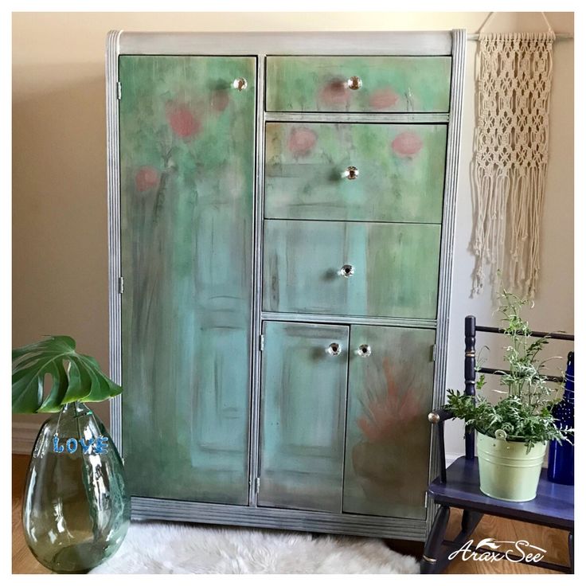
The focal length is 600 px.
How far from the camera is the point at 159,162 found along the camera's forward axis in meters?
1.71

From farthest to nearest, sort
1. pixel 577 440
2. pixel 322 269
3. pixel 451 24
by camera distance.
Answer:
1. pixel 451 24
2. pixel 322 269
3. pixel 577 440

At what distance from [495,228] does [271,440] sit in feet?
3.49

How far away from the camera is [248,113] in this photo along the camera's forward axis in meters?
1.66

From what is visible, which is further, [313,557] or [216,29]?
[216,29]

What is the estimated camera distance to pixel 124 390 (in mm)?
1807

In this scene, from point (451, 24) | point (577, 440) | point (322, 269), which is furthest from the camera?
point (451, 24)

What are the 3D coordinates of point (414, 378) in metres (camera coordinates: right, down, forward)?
(0.35, 0.25, 1.71)

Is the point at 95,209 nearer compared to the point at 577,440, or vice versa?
the point at 577,440

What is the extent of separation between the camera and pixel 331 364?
5.67 feet

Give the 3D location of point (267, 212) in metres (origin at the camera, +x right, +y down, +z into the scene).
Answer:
(-0.07, -0.23, 1.70)

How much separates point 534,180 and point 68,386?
1.61 m

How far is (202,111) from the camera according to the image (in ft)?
5.53

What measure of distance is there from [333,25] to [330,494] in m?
1.54

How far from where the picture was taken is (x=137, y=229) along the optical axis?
5.74 ft

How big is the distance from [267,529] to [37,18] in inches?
76.3

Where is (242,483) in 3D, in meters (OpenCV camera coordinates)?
(-0.15, 0.58, 1.82)

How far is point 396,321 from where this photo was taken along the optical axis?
1.69 m

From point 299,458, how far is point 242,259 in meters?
0.62

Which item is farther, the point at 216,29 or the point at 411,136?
the point at 216,29

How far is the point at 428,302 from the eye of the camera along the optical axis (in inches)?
66.1

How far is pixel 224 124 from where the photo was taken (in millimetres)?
1679

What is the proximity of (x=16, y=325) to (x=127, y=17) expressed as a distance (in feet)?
4.04
